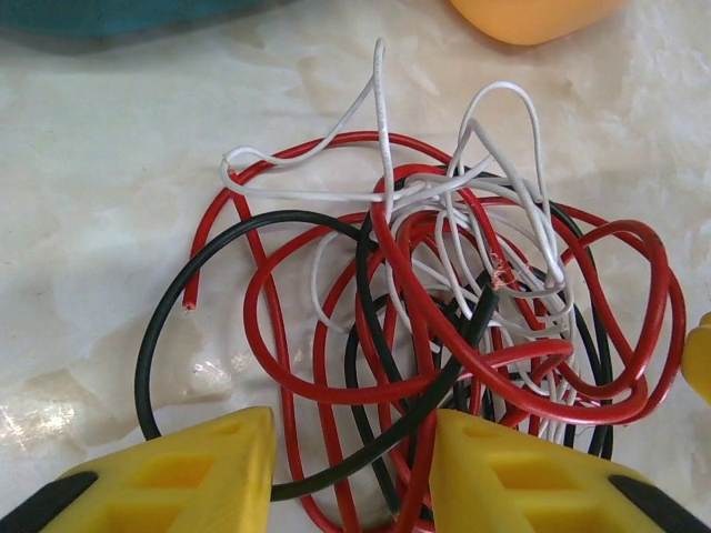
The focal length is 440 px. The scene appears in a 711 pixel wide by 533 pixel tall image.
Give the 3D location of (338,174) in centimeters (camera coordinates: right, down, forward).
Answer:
(-0.3, -3.2, 14.5)

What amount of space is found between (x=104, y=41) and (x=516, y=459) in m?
0.144

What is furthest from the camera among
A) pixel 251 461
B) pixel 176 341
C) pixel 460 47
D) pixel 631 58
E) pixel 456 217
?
pixel 631 58

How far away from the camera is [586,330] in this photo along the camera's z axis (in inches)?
6.43

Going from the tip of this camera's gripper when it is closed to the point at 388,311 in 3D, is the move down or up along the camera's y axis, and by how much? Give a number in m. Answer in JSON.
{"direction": "up", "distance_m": 0.022}

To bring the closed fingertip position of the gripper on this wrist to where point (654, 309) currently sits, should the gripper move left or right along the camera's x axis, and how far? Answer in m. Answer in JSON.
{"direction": "right", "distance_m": 0.076}

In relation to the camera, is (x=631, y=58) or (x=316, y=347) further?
(x=631, y=58)

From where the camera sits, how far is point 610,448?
15.4cm

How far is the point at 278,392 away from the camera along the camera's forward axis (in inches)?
4.84

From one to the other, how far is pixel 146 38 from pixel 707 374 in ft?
0.589

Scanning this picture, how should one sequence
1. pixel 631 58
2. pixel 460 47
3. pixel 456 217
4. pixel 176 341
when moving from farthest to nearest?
pixel 631 58, pixel 460 47, pixel 456 217, pixel 176 341

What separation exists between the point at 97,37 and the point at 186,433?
0.366ft

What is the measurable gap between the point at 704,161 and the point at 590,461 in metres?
0.267

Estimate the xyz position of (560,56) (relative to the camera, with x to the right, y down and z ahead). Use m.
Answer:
(0.104, -0.105, 0.212)

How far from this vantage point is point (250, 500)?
0.074 meters

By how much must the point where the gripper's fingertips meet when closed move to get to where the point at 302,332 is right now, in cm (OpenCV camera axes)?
(-1.4, -1.6, 3.6)

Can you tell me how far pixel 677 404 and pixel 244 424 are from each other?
0.208 metres

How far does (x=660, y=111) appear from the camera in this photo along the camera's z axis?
242mm

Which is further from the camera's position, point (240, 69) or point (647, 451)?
point (647, 451)

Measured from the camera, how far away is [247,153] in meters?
0.133

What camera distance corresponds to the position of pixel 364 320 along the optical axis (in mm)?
125

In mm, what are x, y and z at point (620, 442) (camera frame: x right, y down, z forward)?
(112, 71, 177)

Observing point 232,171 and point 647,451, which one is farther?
point 647,451

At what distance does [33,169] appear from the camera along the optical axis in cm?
10.8

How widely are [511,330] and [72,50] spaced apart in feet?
0.493

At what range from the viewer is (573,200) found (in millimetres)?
195

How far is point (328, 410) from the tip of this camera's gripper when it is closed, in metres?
0.031
